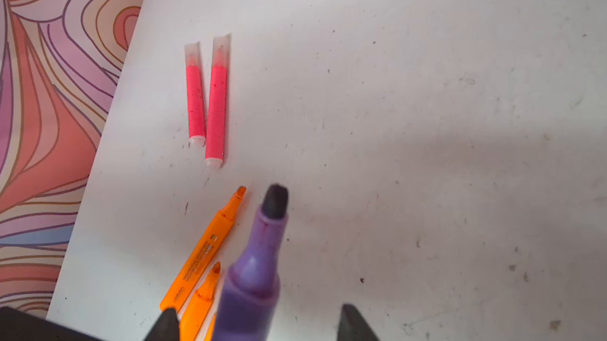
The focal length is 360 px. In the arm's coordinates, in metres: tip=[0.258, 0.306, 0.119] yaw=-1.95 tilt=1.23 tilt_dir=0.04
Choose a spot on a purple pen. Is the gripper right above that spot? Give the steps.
Purple pen: at (249, 298)
Where the gripper would land: (247, 326)
Offset right in the image ≈ 0.009 m
Offset up in the image ≈ 0.005 m
Image right, in the arm's axes = (cos(yaw), sin(yaw)) = (cos(-1.95), sin(-1.95)) = (-0.370, -0.929)
Image up, in the arm's axes = (-sin(yaw), cos(yaw)) = (0.929, -0.370)
Move = offset right × image right + offset up × image up = 0.009 × (-0.370, -0.929) + 0.005 × (0.929, -0.370) = (0.001, -0.010) m
New position = tip + move = (0.258, 0.306) + (0.001, -0.010) = (0.259, 0.296) m
Distance to move = √(0.001² + (-0.010)²) = 0.010 m
Lined up (within 0.02 m)? 0.010 < 0.02, so yes
